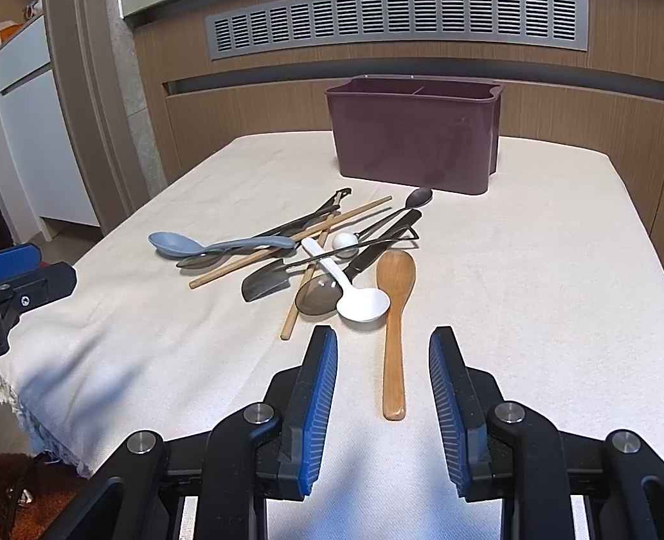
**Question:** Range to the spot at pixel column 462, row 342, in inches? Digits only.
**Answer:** 9

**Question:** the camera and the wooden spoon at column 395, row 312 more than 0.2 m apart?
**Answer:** Yes

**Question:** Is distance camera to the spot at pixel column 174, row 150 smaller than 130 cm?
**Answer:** Yes

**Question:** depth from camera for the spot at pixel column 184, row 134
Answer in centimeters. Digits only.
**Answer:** 72

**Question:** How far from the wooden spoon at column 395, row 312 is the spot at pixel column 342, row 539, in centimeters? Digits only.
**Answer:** 15

